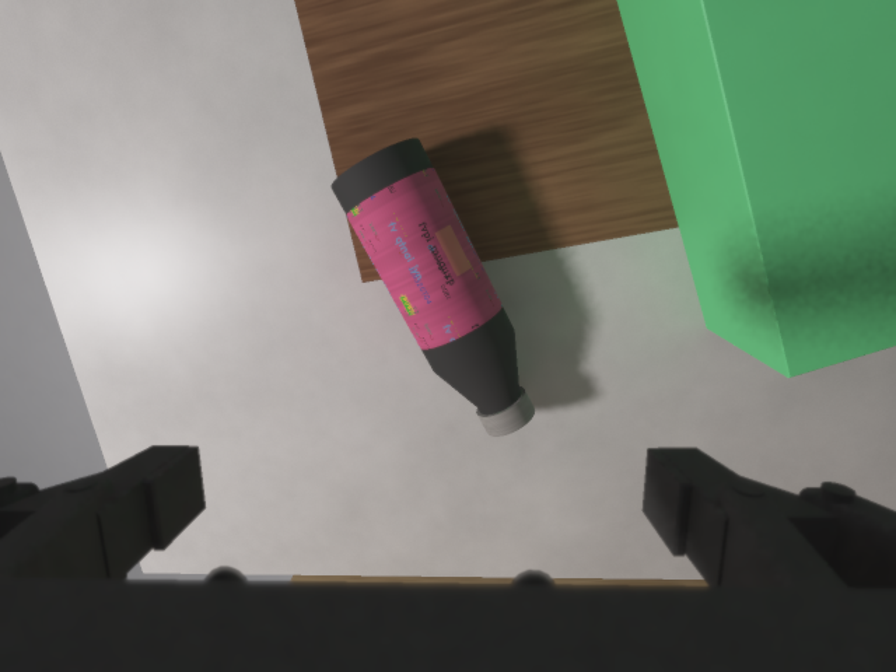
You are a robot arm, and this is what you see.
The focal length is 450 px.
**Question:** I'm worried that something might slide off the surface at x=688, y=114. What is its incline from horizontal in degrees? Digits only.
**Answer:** 90

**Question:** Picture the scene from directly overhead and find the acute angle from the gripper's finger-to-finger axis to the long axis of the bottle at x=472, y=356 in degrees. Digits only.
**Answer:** 63

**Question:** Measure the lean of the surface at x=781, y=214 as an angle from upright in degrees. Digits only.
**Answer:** 90

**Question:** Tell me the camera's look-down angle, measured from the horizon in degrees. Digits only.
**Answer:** 72

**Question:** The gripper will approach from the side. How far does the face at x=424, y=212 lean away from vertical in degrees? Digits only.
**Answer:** 55

